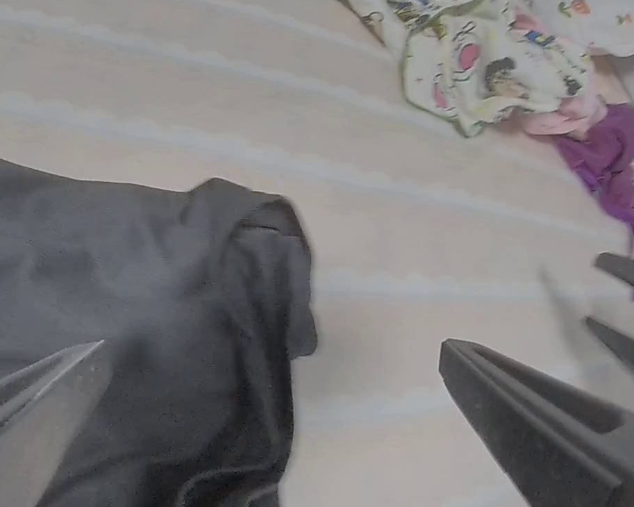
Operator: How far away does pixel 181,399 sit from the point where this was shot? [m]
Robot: Roughly 0.158 m from the viewpoint.
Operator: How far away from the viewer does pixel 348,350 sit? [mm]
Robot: 218 mm or so.
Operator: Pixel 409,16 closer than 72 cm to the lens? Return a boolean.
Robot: True
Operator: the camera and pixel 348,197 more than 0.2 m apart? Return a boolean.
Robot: True
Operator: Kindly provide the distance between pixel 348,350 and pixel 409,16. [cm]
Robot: I get 33.8 cm.
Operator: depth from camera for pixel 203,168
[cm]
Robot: 20.7 cm.
